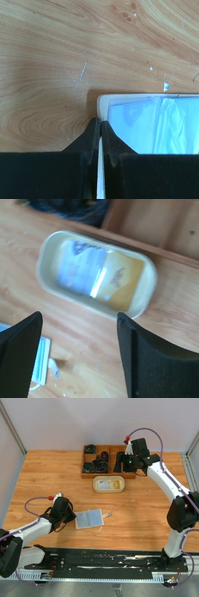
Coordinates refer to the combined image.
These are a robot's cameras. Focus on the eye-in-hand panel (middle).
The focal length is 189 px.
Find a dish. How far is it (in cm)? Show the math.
Location: (43, 262)
Edges: (85, 307), (106, 243)
Size in the image = √((106 − 85)² + (307 − 243)²) = 67 px
Real size ≈ 11.0 cm
Depth = focal length × real size / size in the image = 189 × 11.0 / 67 = 31.0 cm
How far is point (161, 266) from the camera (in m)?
0.295
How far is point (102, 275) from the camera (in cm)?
32.1
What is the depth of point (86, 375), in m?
0.359
